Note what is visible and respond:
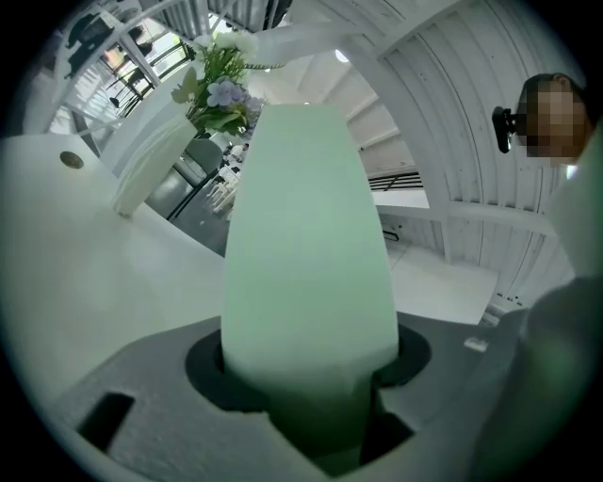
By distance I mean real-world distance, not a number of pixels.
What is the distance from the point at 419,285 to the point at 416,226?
1146 mm

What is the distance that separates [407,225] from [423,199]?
2.966ft

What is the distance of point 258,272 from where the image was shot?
0.221 feet

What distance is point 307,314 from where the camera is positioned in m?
0.065

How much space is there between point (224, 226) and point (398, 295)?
132.89 inches

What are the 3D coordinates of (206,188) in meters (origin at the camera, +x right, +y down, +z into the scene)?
(-2.073, -1.045, 2.568)

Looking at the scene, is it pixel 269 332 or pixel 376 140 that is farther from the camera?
pixel 376 140

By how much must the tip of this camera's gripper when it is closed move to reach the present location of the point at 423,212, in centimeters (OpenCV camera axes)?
(177.1, -44.3, 165.1)

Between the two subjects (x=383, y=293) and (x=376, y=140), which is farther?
(x=376, y=140)

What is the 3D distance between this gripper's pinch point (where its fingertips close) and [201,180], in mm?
1307

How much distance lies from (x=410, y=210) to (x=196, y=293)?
2632 millimetres

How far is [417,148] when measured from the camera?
1.202 m

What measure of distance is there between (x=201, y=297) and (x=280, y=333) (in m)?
0.250

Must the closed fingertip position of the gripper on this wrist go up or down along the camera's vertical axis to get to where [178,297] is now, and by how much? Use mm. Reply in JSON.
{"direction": "down", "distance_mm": 44}

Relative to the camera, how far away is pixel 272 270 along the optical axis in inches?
2.66

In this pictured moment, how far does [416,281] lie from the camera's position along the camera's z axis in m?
2.233

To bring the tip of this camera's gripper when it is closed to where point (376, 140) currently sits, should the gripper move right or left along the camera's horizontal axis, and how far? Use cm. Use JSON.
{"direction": "right", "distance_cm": 281.5}

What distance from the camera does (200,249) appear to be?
1.105 feet

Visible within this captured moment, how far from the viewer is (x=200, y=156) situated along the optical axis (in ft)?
3.317

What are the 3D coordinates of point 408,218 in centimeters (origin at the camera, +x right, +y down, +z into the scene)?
(205.2, -38.3, 245.6)

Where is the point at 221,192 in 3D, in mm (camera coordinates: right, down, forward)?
(-1652, -909, 2524)

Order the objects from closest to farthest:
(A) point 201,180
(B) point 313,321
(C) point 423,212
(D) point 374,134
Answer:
1. (B) point 313,321
2. (A) point 201,180
3. (C) point 423,212
4. (D) point 374,134

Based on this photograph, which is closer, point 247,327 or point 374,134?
point 247,327

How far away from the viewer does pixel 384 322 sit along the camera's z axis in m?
0.065

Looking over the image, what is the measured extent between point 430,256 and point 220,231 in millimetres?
3820

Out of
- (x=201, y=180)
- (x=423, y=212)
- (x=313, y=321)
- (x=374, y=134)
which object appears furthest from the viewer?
(x=374, y=134)

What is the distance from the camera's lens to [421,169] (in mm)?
1341
